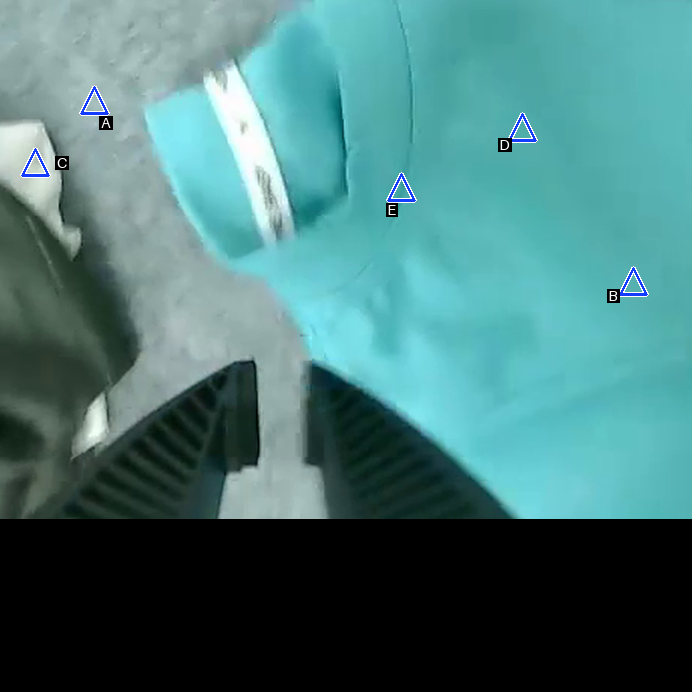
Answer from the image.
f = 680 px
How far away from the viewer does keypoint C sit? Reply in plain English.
It's about 19 centimetres away.
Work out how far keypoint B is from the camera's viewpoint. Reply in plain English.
About 19 centimetres.
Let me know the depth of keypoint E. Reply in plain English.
Estimated at 18 centimetres.
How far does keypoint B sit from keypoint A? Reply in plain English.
It's about 16 centimetres.
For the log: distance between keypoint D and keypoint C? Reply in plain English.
Just about 14 centimetres.
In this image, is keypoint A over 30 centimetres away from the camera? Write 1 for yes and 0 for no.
0
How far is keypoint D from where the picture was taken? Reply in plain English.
Roughly 18 centimetres from the viewpoint.
